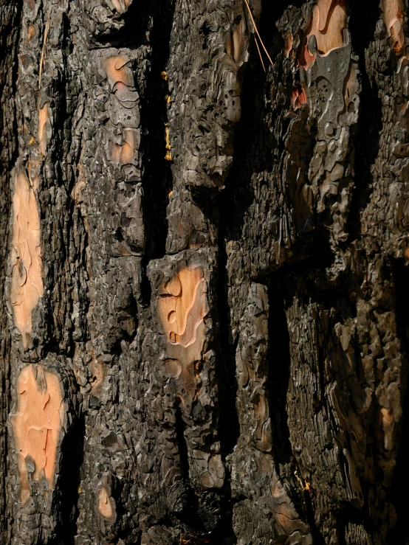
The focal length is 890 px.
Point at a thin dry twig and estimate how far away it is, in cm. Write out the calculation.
Position in the image: (44, 46)
Endpoints: (38, 88), (51, 5)
Size in the image = sqrt((51 - 38)**2 + (88 - 5)**2) = 84 px
Real size ~ 8.9 cm
Depth = focal length * real size / size in the image = 890 * 8.9 / 84 = 94.3 cm
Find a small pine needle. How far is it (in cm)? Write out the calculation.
Position in the image: (259, 52)
Endpoints: (255, 34), (265, 71)
Size in the image = sqrt((265 - 255)**2 + (71 - 34)**2) = 38 px
Real size ~ 3.8 cm
Depth = focal length * real size / size in the image = 890 * 3.8 / 38 = 89.0 cm
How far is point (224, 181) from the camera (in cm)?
90.2
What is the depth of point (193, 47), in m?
0.900
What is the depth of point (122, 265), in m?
0.917
